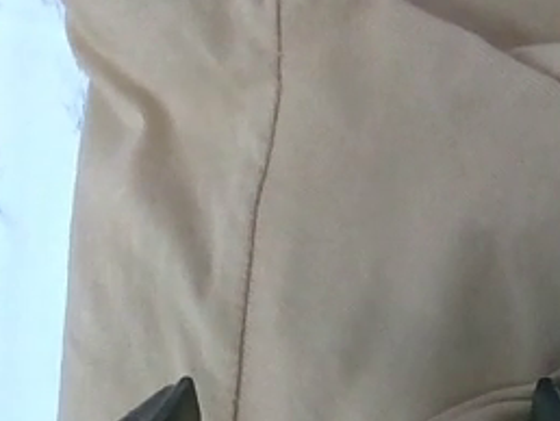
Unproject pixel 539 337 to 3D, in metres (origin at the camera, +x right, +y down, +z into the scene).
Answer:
(0.044, 0.021, 0.139)

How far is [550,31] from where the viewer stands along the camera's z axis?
0.15 meters

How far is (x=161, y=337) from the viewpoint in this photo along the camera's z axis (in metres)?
0.20

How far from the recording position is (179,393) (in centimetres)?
14.1

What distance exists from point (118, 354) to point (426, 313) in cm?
8.8

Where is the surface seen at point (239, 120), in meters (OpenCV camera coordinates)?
(-0.008, -0.019, 0.188)

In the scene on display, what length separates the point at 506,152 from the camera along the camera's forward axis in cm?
14.6

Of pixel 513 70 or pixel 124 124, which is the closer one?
pixel 513 70

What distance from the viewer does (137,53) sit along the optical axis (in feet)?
0.67

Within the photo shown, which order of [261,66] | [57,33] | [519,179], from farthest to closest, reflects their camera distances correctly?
[57,33] → [261,66] → [519,179]

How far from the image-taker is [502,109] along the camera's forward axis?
0.15 metres

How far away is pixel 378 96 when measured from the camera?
0.17 meters

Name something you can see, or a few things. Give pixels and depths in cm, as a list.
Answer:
- fabric [404,244]: 15.7 cm

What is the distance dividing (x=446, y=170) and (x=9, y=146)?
173mm

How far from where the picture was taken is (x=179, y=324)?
19.4 centimetres

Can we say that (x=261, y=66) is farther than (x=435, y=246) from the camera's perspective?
Yes

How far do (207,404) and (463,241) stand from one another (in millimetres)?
71

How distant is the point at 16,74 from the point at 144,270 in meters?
0.11
